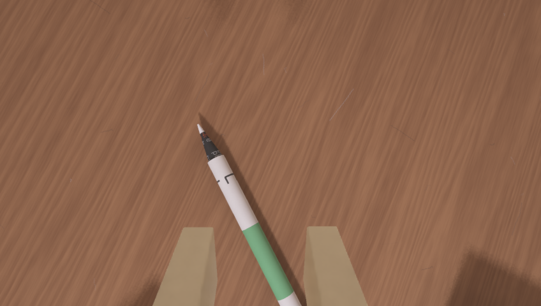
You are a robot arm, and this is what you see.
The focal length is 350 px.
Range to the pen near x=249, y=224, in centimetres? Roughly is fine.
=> Approx. 19cm
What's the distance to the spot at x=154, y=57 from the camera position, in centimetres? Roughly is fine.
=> Approx. 21cm
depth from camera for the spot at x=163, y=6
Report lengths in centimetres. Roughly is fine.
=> Approx. 22cm
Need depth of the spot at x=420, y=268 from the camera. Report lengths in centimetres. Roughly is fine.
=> Approx. 20cm
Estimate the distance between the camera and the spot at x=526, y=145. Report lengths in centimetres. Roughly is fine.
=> Approx. 21cm
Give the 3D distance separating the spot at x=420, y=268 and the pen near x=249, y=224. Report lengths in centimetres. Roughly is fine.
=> Approx. 10cm
